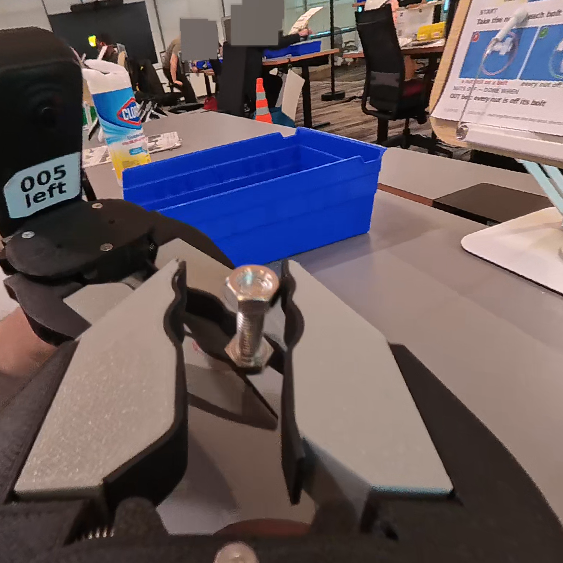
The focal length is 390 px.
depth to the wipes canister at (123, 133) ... 77.2 cm
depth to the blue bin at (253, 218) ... 42.2 cm
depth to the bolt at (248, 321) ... 13.1 cm
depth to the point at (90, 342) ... 8.7 cm
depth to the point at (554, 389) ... 28.2 cm
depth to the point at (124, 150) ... 78.6 cm
